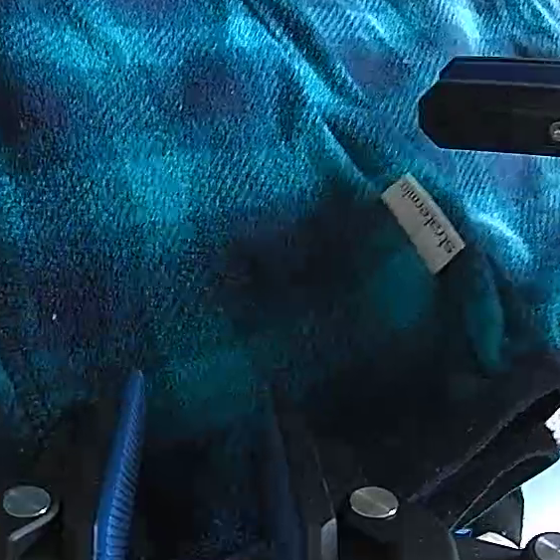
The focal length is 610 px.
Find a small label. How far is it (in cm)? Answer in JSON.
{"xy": [434, 237], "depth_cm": 18.7}
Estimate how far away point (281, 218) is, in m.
0.17
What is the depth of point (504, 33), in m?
0.28
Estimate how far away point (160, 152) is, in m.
0.17
